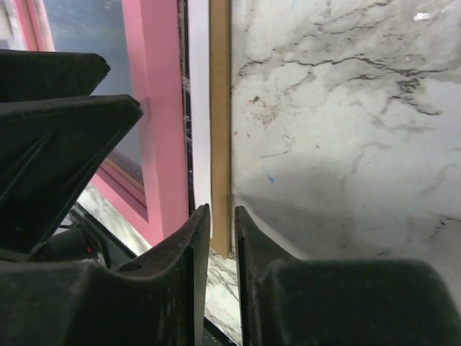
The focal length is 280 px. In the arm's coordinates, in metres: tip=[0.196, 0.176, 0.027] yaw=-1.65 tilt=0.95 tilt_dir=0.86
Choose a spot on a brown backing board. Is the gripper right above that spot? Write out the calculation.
Brown backing board: at (225, 228)
Spot straight below the gripper: (242, 202)
Error right in the picture ~ -0.012 m
Error up in the picture ~ -0.022 m
Picture right, in the arm's axes = (cos(yaw), sin(yaw)) = (cos(-1.65), sin(-1.65)) = (-0.079, -0.997)
Picture up, in the arm's axes = (-sin(yaw), cos(yaw)) = (0.997, -0.079)
Move = error right * picture right + error up * picture up = -0.012 * (-0.079, -0.997) + (-0.022) * (0.997, -0.079) = (-0.021, 0.014) m
Target = tip + move = (0.196, 0.176) + (-0.021, 0.014) = (0.175, 0.190) m
Length of the move = sqrt((-0.021)**2 + 0.014**2) = 0.025 m
Lined up (within 0.02 m)? 0.025 >= 0.02, so no
